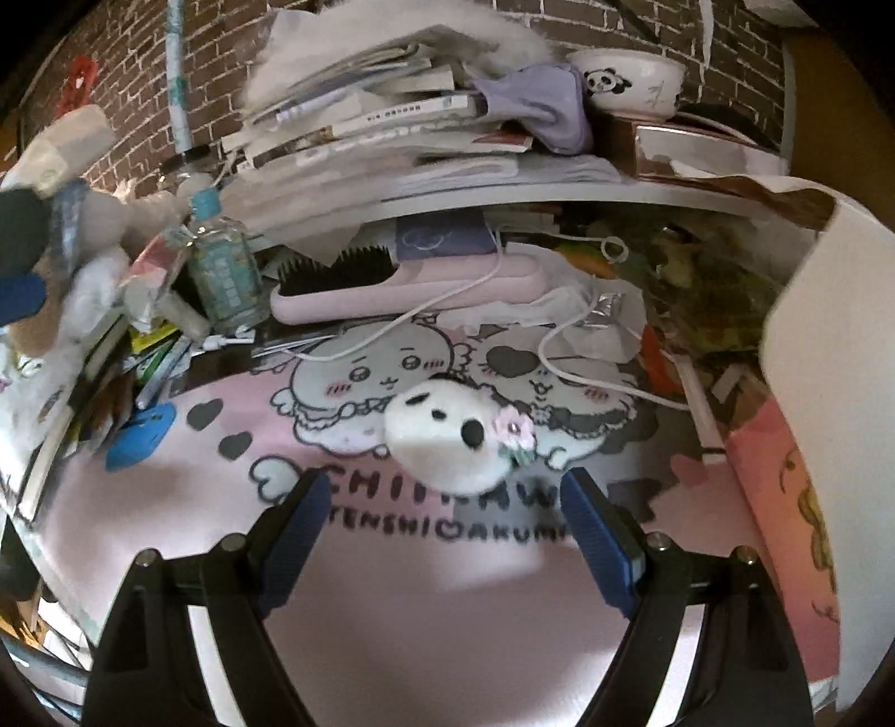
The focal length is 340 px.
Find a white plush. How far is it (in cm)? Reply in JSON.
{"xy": [427, 445], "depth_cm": 12.6}
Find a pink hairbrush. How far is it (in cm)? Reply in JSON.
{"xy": [362, 283], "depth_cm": 20.9}
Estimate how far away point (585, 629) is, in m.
0.091
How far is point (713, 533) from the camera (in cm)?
10.6
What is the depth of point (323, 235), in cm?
20.9
